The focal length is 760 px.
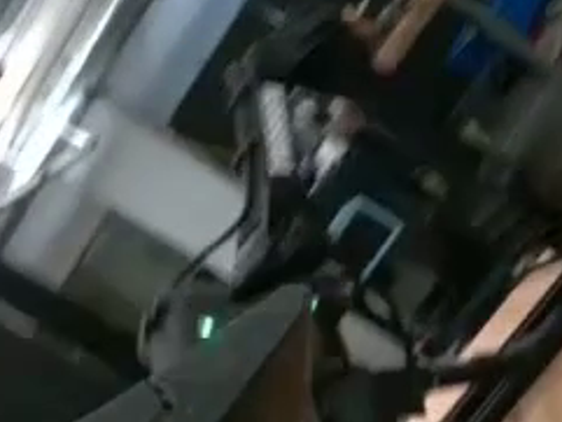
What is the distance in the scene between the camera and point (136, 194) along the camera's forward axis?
5.277 meters

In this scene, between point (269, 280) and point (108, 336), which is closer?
point (269, 280)

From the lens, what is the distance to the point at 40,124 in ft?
16.283

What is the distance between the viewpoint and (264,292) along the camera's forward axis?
530mm

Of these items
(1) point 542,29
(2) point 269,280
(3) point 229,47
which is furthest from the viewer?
(3) point 229,47

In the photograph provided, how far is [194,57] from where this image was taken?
489.1cm

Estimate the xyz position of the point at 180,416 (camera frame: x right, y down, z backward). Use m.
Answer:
(-0.009, 0.018, -0.069)

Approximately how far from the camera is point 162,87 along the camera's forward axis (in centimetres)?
499.2

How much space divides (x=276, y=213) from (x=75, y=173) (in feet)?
16.137

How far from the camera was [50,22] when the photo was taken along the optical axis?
4603 millimetres

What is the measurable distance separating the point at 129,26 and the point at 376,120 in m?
4.469

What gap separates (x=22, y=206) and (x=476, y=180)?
4.900 meters

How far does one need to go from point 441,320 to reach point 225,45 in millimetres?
2571

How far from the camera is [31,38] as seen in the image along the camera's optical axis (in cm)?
461.2

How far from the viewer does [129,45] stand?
497.3cm

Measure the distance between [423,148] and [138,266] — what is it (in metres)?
4.743

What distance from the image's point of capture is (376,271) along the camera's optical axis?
2936mm

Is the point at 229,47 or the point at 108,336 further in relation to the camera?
the point at 229,47

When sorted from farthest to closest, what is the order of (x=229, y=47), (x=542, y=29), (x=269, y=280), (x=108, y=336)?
1. (x=229, y=47)
2. (x=542, y=29)
3. (x=108, y=336)
4. (x=269, y=280)

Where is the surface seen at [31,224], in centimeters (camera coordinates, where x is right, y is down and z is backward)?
(-164.9, 8.7, -533.6)

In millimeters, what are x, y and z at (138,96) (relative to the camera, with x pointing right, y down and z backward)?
(-903, -746, -5042)

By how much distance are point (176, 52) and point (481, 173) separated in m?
4.387
